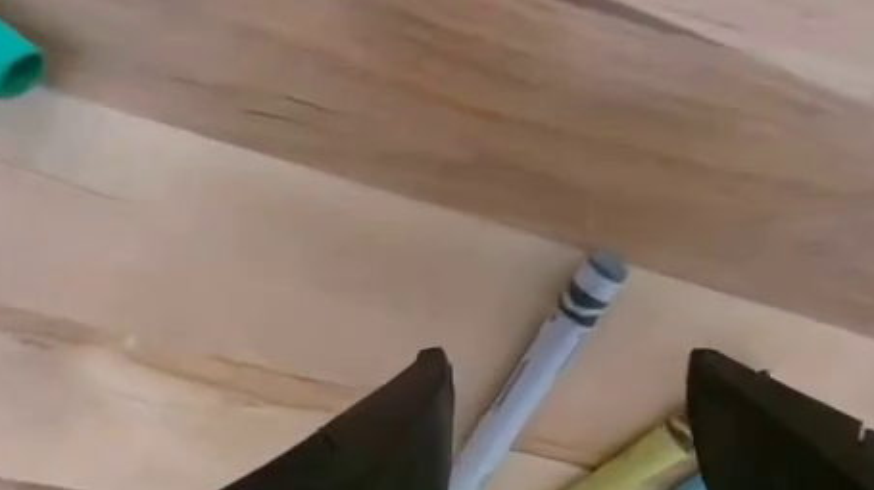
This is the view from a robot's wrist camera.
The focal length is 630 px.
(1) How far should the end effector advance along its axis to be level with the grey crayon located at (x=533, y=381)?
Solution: 2.4 cm.
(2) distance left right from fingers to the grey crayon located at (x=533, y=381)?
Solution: Left: 0.8 cm.
